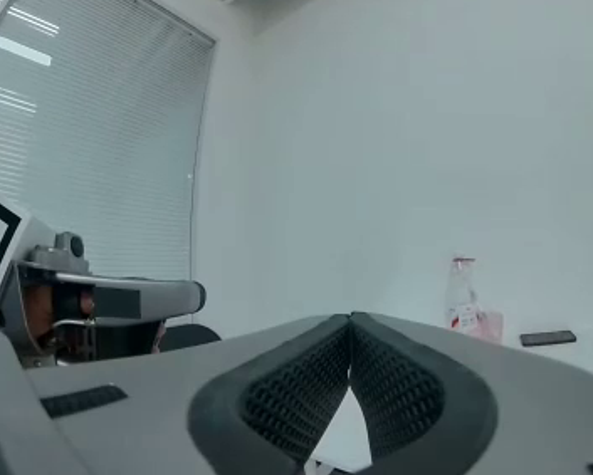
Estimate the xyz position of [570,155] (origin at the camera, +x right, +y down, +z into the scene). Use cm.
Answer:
(85.0, -22.3, 48.1)

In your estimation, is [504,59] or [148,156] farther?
[148,156]

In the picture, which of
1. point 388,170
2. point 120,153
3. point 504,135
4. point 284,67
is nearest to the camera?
point 504,135

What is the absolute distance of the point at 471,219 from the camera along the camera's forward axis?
2.338 feet

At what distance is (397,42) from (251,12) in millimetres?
1267

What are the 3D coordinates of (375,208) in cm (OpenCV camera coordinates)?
(30.1, -10.6, 94.0)

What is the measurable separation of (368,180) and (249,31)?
1458 millimetres

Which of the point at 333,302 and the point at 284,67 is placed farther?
the point at 284,67

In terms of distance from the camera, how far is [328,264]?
1083mm

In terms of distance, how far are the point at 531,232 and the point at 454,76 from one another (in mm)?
646

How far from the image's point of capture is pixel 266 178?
1.34m

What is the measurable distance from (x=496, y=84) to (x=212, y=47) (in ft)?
5.03

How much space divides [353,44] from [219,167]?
951 millimetres

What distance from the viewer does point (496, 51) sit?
0.59 metres

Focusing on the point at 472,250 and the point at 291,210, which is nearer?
the point at 472,250

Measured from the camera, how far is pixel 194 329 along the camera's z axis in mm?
1215

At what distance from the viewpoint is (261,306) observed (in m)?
1.35

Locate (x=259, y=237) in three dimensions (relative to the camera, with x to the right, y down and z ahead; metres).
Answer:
(-0.193, 0.002, 1.358)

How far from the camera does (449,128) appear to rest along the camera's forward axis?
740mm

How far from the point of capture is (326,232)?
109.0 cm

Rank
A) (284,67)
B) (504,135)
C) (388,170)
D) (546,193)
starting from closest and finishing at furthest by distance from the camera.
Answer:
(546,193) → (504,135) → (388,170) → (284,67)

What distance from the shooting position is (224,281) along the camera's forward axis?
53.43 inches

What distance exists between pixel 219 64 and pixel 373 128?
106.4cm
